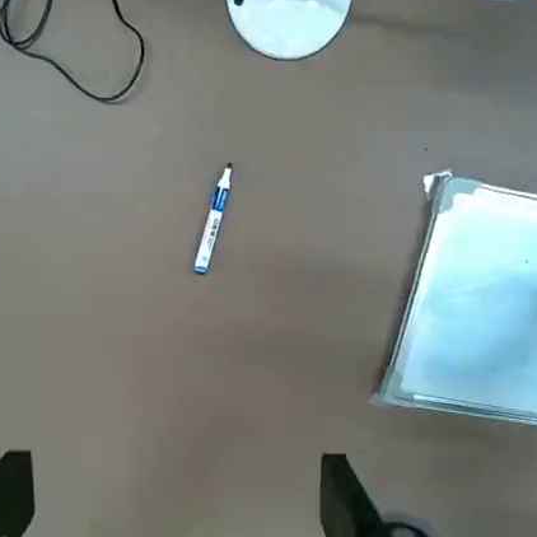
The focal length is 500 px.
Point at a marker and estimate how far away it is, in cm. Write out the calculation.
Position in the image: (222, 191)
Edges: (198, 274), (230, 163)
Span in the image = √((230 - 198)² + (274 - 163)²) = 116 px
Real span ≈ 13.8 cm
Distance = focal length × real span / span in the image = 500 × 13.8 / 116 = 59.5 cm
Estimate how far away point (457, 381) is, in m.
0.649
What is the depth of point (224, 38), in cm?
55.9
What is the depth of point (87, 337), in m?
0.625
